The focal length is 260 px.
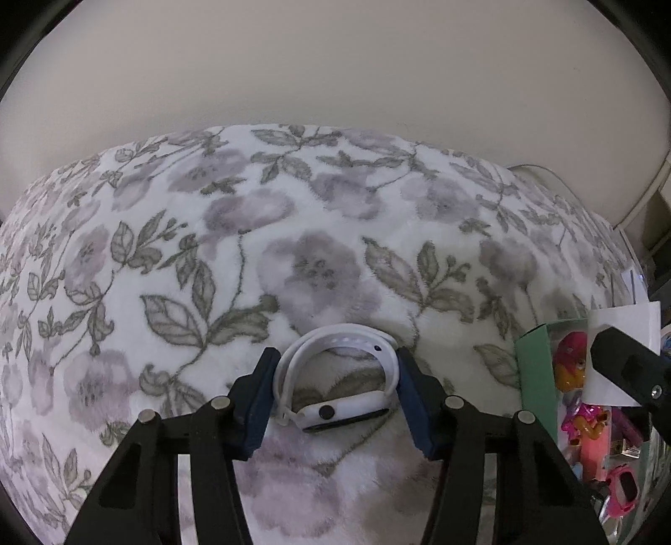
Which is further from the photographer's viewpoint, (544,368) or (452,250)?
(452,250)

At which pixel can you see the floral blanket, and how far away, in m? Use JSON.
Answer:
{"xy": [294, 235], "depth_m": 0.166}

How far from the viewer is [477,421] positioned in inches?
2.54

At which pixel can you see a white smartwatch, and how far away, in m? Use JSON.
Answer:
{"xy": [348, 413], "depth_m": 0.089}

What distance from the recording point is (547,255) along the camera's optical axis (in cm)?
18.9

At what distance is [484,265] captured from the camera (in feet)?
0.561

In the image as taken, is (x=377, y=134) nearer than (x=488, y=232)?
No

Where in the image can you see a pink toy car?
(621,491)

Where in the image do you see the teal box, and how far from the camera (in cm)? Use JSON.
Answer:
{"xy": [535, 377], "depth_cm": 11.4}

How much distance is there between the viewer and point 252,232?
16.5 cm

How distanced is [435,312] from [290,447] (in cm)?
11.1

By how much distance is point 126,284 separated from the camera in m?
0.137

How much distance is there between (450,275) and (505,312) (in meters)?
0.050

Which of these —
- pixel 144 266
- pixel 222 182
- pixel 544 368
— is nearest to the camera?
pixel 544 368

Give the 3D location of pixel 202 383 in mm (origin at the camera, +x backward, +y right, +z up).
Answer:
(-116, -69, -50)

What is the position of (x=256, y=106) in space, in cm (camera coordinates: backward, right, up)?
(-24.8, -9.5, 22.3)

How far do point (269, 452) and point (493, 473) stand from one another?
0.129 metres

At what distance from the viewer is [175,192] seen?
0.181 meters

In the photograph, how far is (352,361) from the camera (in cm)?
13.1

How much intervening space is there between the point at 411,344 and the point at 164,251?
0.569 ft

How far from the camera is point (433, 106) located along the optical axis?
0.236 meters
